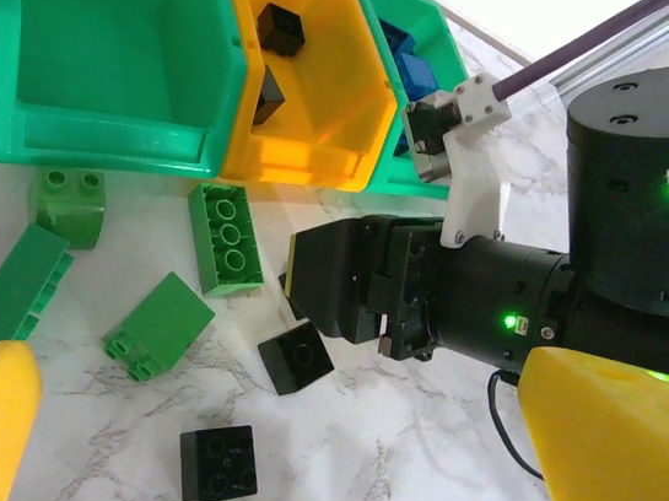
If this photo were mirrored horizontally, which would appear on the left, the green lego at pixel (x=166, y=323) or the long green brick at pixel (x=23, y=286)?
the green lego
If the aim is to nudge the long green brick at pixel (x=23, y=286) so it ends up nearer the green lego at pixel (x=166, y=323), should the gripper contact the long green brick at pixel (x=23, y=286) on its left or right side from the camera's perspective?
left
